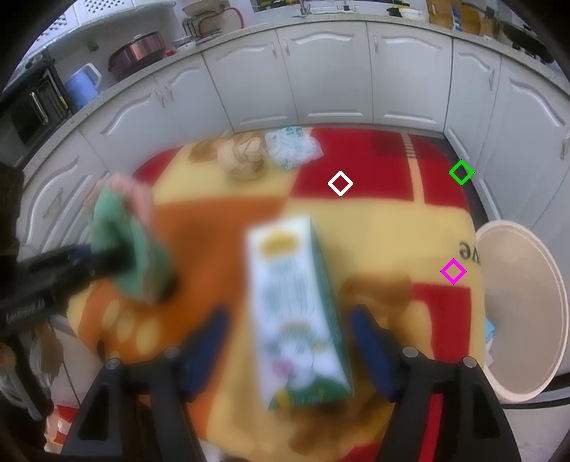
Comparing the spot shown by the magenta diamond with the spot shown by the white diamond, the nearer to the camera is the spot shown by the magenta diamond.
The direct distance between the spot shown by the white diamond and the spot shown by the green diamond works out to 1083 millimetres.
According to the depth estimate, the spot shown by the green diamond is 806 millimetres from the camera.
